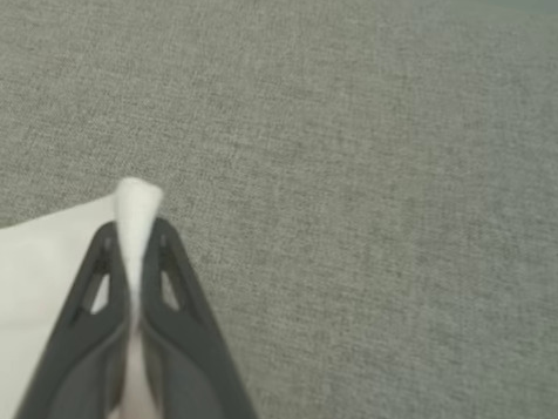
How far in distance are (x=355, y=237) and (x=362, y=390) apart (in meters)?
0.038

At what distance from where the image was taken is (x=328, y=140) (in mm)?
171

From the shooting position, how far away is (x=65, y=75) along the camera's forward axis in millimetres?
164

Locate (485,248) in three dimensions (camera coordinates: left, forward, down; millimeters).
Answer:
(-50, 165, 10)

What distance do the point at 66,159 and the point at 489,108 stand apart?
124 millimetres

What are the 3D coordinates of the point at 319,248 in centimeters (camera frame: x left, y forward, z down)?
(-0.9, 15.5, 1.0)

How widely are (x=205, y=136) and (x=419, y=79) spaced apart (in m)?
0.070

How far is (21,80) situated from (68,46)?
20 mm

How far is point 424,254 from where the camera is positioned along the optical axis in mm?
161

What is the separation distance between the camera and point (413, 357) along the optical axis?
5.81 inches

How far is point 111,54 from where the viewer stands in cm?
17.2

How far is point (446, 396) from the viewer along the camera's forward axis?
145 mm

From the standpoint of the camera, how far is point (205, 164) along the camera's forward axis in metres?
0.159

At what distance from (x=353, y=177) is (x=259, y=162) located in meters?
0.025

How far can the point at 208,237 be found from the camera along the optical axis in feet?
0.490

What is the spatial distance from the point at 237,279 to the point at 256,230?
1.5 cm

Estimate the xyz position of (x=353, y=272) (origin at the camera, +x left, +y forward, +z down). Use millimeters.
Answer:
(-17, 154, 16)

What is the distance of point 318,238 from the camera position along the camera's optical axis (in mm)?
156
